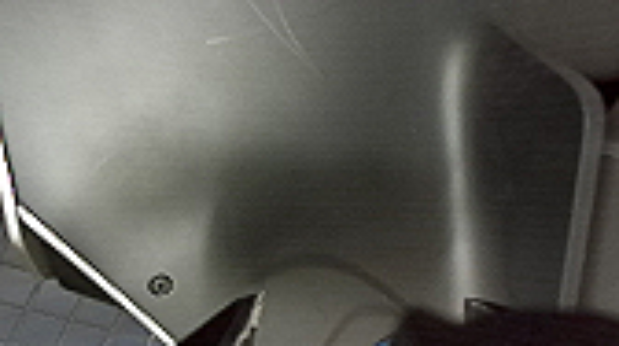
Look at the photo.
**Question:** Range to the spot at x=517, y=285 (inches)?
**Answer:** It's about 6.4 in away.

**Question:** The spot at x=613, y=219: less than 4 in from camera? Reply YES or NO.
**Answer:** NO.

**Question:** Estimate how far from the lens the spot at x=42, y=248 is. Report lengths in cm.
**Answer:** 12.8 cm, roughly.

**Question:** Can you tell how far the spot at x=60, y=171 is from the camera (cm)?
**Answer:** It's roughly 12.5 cm from the lens.

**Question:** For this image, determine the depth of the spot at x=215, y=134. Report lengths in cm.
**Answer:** Approximately 13.9 cm.

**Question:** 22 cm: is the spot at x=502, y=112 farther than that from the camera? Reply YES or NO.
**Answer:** NO.

